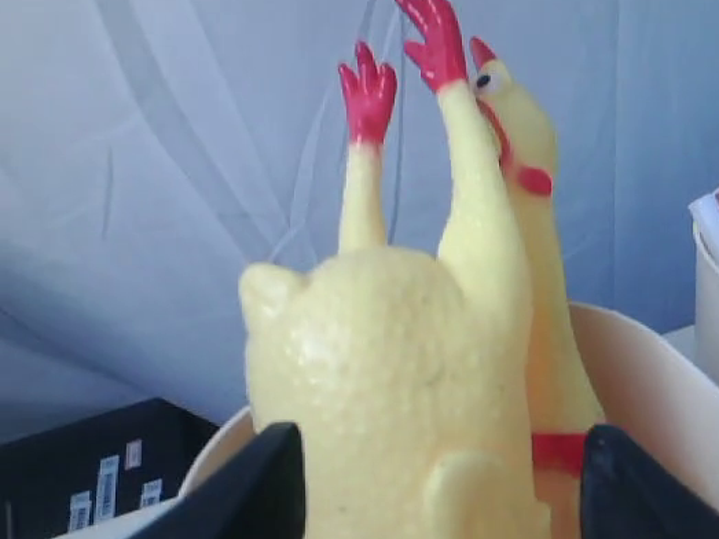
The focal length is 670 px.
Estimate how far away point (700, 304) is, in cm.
29.6
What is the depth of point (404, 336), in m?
0.18
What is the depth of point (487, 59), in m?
0.27
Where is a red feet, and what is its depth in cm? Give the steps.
Pixel: (367, 94)
Edges: (344, 97), (396, 89)
Size in the image = √((396 - 344)² + (97 - 89)²) = 53 px
Physical size ≈ 2.1 cm
Distance = focal length · physical size / size in the image = 670 · 2.1 / 53 = 26.5 cm
